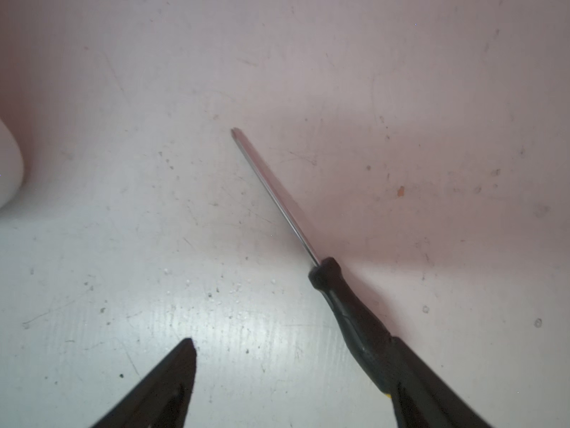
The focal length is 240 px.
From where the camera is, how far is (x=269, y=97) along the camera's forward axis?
0.519 ft

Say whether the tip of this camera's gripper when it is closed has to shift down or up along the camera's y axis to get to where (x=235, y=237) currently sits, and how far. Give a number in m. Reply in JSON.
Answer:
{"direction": "up", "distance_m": 0.036}

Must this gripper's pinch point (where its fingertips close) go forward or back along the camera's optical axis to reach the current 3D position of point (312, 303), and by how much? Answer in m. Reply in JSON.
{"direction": "forward", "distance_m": 0.067}

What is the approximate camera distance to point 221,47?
0.158m

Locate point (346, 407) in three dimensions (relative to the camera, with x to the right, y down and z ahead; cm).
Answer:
(4.3, 12.6, 16.6)

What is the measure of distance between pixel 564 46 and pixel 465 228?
0.423ft

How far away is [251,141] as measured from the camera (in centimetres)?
16.0

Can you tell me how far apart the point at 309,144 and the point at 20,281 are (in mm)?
213

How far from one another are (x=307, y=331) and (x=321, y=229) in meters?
0.066

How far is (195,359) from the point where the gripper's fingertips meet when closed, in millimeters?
40

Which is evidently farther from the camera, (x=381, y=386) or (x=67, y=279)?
(x=67, y=279)

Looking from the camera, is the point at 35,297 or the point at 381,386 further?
the point at 35,297

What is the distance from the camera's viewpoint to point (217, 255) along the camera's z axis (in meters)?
0.163

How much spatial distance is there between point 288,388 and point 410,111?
0.195m

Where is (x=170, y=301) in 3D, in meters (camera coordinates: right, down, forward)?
(-0.078, 0.055, 0.167)

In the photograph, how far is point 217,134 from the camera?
160 mm

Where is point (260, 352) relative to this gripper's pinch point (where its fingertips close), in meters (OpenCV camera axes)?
(-0.022, 0.038, 0.071)

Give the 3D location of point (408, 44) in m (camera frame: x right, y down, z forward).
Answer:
(0.082, -0.105, 0.154)

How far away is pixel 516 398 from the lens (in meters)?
0.161

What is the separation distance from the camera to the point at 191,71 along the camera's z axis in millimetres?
159

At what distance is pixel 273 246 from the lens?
0.162 m

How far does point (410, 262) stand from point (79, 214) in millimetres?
224

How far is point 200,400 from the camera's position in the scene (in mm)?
169

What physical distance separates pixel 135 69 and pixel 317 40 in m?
0.120
